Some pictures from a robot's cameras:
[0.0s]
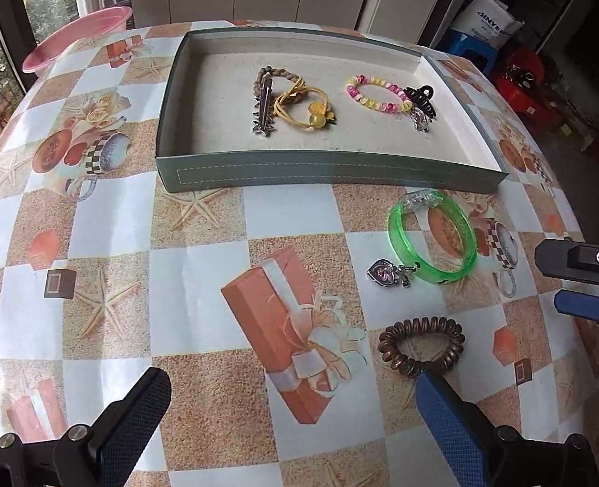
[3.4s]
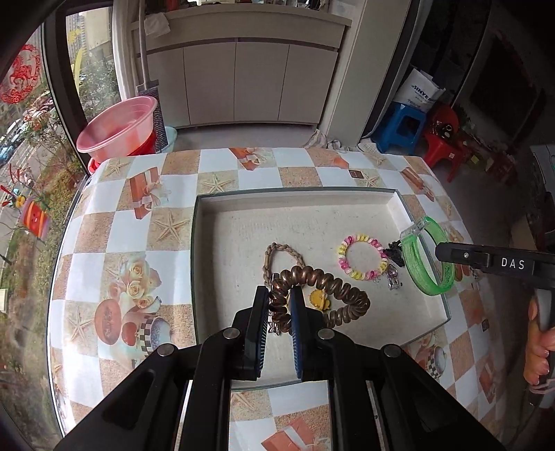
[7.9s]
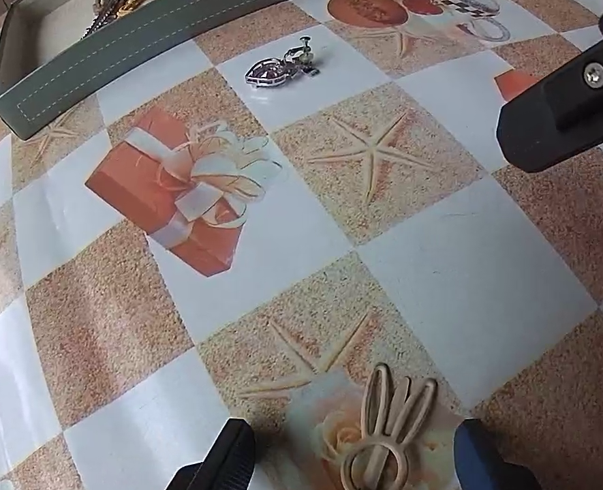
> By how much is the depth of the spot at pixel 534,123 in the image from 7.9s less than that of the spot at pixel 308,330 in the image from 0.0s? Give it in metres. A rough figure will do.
0.08
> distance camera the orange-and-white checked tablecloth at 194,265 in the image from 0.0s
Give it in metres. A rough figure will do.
0.17
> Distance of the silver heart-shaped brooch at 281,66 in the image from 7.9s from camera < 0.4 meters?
yes
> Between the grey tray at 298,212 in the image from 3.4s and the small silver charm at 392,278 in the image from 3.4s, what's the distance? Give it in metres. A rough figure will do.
0.15
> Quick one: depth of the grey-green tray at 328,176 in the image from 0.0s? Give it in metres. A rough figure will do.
0.20
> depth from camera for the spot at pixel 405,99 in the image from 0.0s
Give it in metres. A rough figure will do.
0.27
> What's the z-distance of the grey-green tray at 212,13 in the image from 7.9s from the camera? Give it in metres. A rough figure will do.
0.22
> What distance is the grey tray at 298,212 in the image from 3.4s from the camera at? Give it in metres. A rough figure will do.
0.28
